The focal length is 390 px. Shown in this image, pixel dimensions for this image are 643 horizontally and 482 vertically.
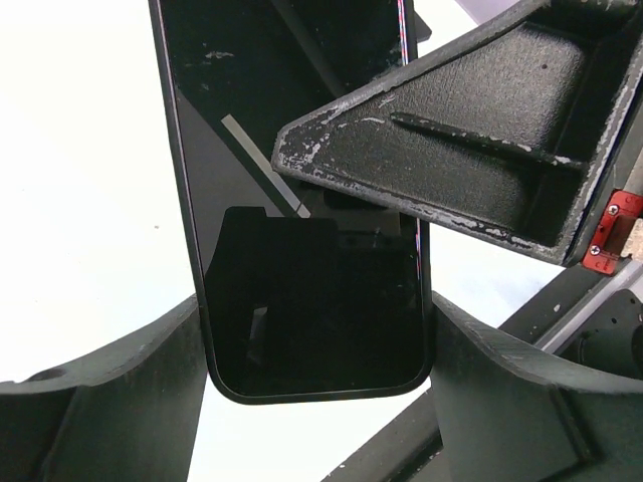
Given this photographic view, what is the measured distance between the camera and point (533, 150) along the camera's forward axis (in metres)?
0.103

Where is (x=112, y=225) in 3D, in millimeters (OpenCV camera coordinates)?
(-183, -16, 336)

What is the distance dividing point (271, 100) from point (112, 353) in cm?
7.9

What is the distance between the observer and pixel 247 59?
11.4 centimetres

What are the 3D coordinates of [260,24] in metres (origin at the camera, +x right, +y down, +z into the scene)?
(-0.019, -0.064, 0.113)

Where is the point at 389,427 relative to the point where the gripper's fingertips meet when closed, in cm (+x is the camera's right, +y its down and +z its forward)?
(5.5, 13.5, 17.6)

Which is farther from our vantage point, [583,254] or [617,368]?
[617,368]

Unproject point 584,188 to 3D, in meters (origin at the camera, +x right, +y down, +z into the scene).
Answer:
(0.063, -0.013, 0.094)

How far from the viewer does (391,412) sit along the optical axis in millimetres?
331

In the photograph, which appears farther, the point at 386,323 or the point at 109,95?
the point at 109,95

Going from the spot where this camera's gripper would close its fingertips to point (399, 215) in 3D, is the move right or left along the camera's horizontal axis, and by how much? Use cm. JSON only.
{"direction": "right", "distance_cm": 2.4}

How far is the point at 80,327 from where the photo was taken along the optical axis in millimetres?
300

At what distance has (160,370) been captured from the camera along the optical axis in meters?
0.075

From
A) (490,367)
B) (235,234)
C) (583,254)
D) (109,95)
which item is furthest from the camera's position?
(109,95)

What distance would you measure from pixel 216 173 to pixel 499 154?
0.080 metres

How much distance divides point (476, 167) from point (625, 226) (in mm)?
38

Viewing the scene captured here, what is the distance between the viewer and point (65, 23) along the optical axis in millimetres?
404

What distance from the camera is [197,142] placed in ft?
0.380

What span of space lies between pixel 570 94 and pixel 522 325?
1.123 ft

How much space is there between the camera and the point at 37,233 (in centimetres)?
31.9

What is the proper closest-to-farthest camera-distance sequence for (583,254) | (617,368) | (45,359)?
(583,254) → (45,359) → (617,368)

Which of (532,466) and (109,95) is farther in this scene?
(109,95)

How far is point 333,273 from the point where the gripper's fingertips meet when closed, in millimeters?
31

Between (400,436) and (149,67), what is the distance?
16.99 inches

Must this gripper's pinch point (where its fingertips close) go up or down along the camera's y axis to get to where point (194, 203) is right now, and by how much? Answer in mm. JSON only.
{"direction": "up", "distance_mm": 30}

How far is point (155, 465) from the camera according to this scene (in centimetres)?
6.8

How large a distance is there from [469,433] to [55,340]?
1.065 ft
